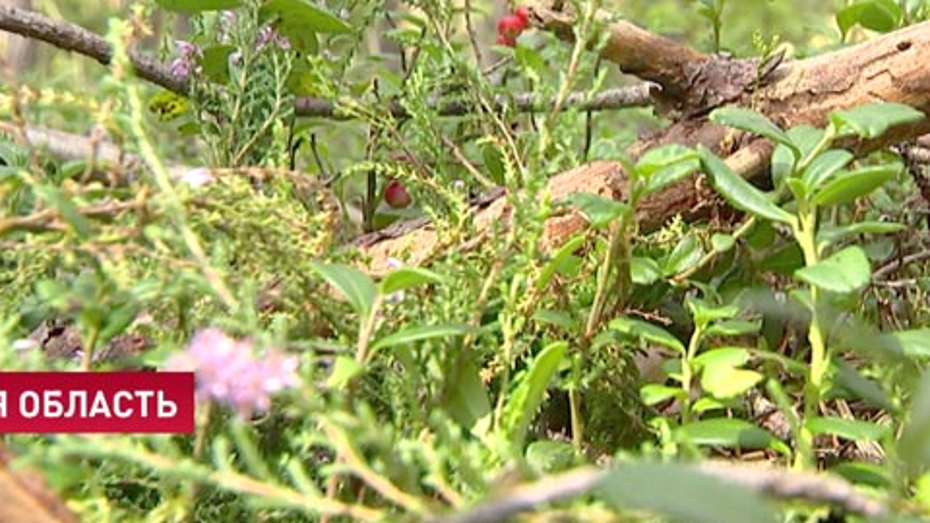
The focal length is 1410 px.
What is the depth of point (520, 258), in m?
0.27
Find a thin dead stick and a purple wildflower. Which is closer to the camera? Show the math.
Thin dead stick: pixel (161, 72), depth ≈ 36.2 cm
Purple wildflower: pixel (235, 370), depth ≈ 19.8 cm
Depths: 19.8 < 36.2
Closer: purple wildflower
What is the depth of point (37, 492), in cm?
19.8
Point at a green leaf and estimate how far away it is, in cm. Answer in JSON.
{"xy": [708, 508], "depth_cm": 15.2}
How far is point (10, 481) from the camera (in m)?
0.20
